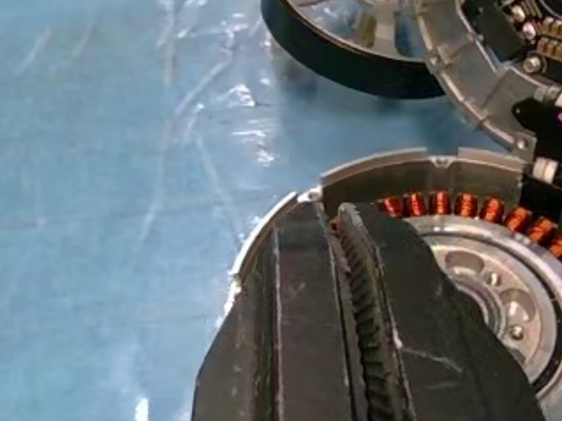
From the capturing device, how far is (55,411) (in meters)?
0.17

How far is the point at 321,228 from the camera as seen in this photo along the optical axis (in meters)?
0.09

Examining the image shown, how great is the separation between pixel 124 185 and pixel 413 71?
0.10m

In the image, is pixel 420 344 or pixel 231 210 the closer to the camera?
pixel 420 344

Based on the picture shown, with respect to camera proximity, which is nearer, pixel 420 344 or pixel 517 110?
pixel 420 344

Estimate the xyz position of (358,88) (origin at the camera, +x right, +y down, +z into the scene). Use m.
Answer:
(0.025, -0.040, 0.226)

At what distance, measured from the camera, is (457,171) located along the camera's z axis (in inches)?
6.79

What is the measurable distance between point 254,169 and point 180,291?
5.1 centimetres

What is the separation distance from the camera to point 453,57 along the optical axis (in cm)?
17.6

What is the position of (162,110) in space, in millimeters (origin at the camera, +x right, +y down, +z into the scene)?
(-43, -37, 251)

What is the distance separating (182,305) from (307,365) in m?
0.13

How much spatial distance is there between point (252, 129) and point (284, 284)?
168mm

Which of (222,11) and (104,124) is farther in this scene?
(222,11)

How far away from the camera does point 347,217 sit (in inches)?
3.68

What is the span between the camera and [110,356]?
0.597ft

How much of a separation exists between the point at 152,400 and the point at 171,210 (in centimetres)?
6.4

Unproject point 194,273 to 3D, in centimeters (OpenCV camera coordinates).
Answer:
(-2.5, 1.8, 19.8)

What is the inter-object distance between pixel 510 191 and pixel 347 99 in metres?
0.09

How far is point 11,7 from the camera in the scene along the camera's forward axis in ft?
1.03

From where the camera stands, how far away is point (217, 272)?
198 mm

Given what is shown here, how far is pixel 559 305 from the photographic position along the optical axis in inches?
5.78

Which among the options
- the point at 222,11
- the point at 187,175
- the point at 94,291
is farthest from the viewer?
the point at 222,11

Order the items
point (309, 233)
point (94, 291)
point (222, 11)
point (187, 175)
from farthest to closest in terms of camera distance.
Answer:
point (222, 11), point (187, 175), point (94, 291), point (309, 233)
